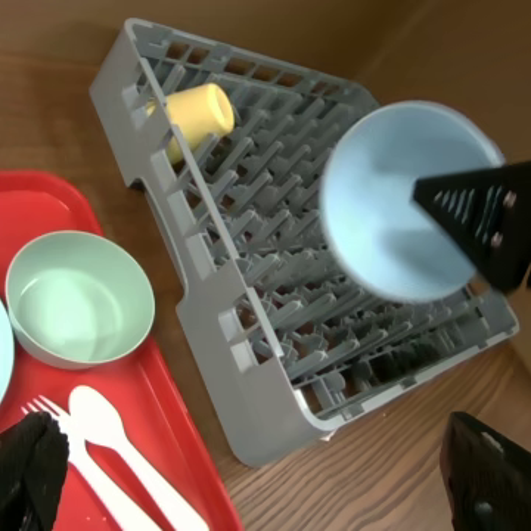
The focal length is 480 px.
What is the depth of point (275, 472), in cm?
45.3
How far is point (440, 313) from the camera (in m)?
0.714
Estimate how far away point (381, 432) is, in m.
0.562
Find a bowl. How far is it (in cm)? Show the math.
Location: (78, 288)
Endpoints: (61, 231), (97, 364)
Size in the image = √((97 − 61)² + (364 − 231)²) = 138 px
Real size ≈ 11.6 cm
Depth = focal length × real size / size in the image = 480 × 11.6 / 138 = 40.3 cm
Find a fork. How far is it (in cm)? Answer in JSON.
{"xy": [84, 465], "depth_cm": 35.4}
